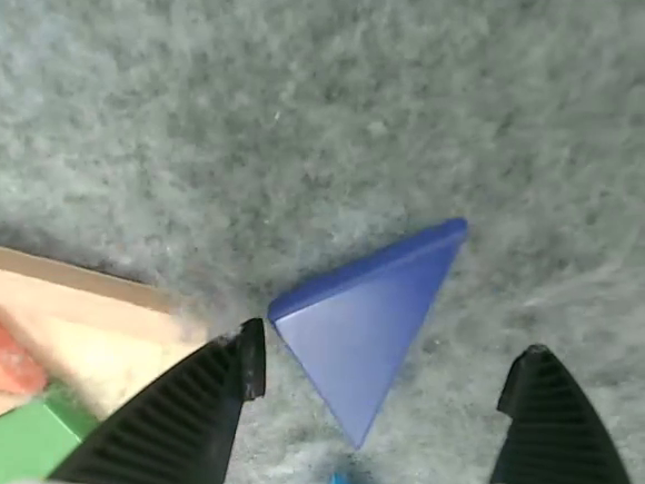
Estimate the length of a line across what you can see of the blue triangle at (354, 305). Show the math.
Real span ≈ 2.9 cm
Endpoints: (306, 281), (415, 336)
Apparent span = √((415 - 306)² + (336 - 281)²) = 122 px
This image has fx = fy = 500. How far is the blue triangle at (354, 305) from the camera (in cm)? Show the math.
Distance = focal length × real span / apparent span = 500 × 2.9 / 122 = 11.9 cm
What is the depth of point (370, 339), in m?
0.120
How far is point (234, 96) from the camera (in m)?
0.104
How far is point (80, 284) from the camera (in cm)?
11.9
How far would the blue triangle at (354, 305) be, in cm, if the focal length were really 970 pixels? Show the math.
Distance = focal length × real span / apparent span = 970 × 2.9 / 122 = 23.1 cm
